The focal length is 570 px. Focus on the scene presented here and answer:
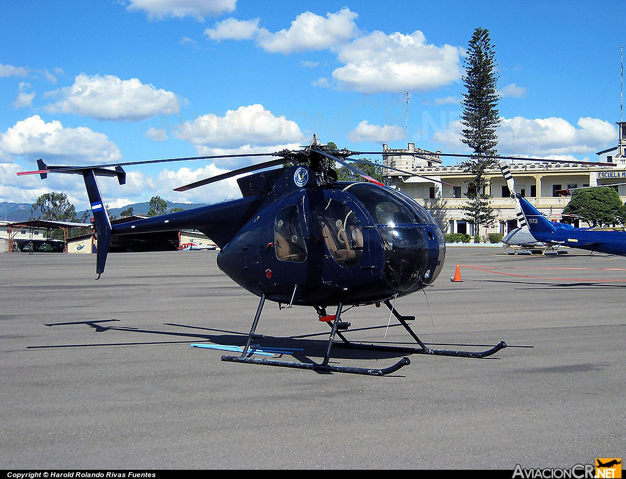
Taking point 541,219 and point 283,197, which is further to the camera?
point 541,219

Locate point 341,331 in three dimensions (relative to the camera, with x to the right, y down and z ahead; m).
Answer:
(0.53, 1.73, 10.66)

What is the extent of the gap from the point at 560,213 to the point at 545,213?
6.51 feet

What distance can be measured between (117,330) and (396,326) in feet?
17.8

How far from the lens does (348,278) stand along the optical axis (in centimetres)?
771

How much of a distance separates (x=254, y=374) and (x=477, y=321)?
5.96 meters

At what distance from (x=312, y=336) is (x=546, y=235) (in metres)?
21.5

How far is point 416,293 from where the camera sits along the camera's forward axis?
1711 centimetres

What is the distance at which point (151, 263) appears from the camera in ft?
124

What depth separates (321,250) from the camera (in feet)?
26.0

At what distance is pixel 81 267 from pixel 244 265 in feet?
93.9

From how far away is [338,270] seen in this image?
25.5ft

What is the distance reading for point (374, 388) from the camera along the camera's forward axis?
665 centimetres

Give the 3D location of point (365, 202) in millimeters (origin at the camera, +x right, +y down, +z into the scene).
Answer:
(712, -494, 7645)

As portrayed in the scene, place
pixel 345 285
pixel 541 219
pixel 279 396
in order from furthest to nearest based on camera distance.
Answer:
pixel 541 219 > pixel 345 285 > pixel 279 396

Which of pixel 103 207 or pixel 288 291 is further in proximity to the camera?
pixel 103 207

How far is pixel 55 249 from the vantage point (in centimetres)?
6956

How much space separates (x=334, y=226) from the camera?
7.81 m

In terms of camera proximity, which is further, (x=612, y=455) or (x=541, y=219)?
(x=541, y=219)

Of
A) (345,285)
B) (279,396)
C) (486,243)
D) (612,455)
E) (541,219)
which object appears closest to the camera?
(612,455)

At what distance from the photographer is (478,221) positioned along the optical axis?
68000mm

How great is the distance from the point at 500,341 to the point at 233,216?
496 cm

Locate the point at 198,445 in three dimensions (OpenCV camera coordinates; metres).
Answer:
(-0.98, 1.76, 4.88)
